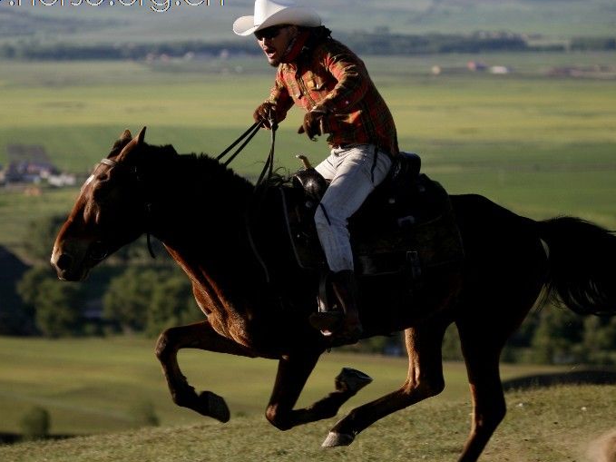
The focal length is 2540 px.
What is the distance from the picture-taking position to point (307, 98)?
58.8ft

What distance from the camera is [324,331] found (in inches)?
669

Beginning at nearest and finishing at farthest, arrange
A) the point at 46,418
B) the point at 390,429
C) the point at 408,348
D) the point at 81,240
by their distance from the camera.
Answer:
the point at 81,240 < the point at 408,348 < the point at 390,429 < the point at 46,418

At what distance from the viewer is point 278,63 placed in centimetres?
1799

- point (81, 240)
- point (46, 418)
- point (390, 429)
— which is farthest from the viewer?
point (46, 418)

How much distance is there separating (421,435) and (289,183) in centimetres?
518

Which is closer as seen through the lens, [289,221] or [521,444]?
[289,221]

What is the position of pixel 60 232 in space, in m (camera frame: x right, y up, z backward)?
(-1.59, -0.01, -16.27)

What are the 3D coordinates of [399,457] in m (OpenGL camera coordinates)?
(0.76, -1.87, -20.91)

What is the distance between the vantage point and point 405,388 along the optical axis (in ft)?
62.7

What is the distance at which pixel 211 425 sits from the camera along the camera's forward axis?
26354 millimetres

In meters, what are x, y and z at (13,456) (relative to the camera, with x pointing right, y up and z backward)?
(-2.81, -2.14, -24.16)

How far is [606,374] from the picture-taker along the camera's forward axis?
205ft

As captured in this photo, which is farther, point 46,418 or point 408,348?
point 46,418

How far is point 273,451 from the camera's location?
22.1m

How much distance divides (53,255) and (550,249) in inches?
219

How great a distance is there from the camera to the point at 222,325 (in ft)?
56.3

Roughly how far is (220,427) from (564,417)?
148 inches

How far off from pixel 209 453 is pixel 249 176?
260 cm

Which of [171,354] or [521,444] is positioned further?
[521,444]

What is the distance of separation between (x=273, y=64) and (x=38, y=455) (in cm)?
733

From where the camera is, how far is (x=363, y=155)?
17.7 meters

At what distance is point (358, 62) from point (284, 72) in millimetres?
905
